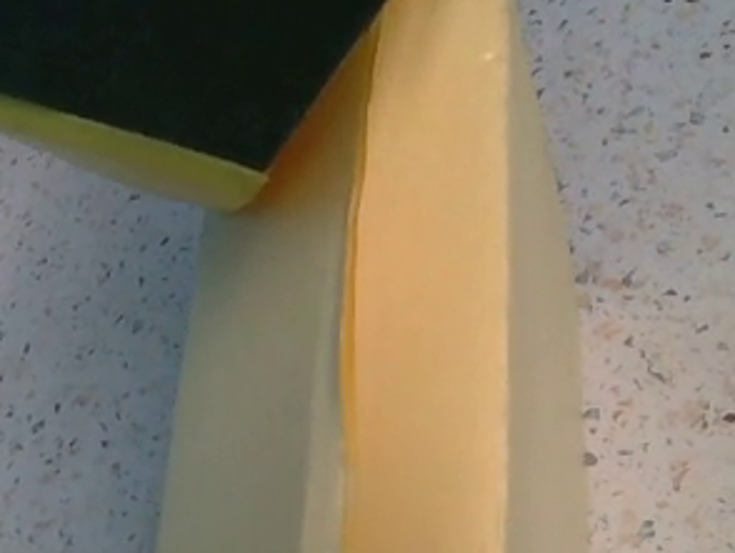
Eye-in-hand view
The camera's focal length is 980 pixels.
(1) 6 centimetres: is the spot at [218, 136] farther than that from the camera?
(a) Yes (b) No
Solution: (a)
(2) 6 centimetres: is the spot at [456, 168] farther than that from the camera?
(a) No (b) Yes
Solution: (b)
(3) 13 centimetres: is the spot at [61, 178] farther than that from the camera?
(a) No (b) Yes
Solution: (b)
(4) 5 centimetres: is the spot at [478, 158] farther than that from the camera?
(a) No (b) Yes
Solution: (b)
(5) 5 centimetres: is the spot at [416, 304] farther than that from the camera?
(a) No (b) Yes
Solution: (b)
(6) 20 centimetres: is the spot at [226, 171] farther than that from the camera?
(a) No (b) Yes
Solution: (a)
